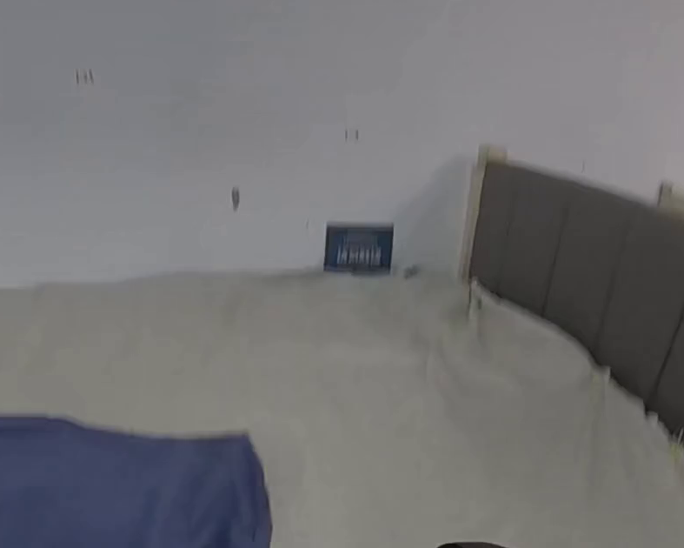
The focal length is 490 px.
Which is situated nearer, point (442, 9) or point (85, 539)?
point (85, 539)

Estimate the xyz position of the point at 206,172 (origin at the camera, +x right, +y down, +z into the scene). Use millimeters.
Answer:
(-296, -232, 1070)

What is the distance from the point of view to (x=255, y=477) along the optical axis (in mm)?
455

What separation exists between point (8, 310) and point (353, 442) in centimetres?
70.3

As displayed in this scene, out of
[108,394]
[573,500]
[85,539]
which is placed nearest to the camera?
[85,539]

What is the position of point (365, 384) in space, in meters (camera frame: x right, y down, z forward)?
(0.037, 0.155, 0.696)

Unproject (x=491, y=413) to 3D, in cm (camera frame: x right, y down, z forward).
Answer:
(21.2, 18.2, 65.2)

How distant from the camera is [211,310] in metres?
0.891

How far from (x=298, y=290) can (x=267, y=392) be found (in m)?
0.407

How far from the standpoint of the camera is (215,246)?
3.694 ft

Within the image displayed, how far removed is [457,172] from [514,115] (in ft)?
0.768

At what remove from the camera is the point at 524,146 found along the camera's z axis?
1302mm

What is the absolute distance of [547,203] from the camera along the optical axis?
94.2 centimetres

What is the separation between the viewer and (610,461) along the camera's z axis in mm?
561

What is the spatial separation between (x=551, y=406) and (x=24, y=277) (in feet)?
3.641

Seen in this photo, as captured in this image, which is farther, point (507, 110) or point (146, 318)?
point (507, 110)

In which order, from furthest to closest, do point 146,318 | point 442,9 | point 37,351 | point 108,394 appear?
point 442,9 → point 146,318 → point 37,351 → point 108,394

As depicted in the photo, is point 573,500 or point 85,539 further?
point 573,500

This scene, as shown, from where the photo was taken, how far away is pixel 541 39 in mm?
1224

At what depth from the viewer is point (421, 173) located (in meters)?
1.233

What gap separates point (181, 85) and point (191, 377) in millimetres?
670

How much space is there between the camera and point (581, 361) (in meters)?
0.769

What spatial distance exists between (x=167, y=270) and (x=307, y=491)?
0.764 m
